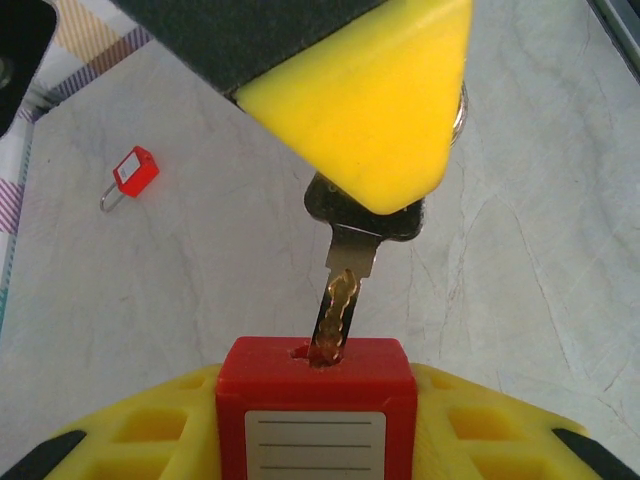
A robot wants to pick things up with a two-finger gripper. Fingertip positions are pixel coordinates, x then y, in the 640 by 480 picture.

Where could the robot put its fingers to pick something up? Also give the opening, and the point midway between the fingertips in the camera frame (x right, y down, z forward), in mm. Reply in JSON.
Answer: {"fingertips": [[116, 197], [162, 143]], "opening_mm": 86, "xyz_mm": [-205, -82, 458]}

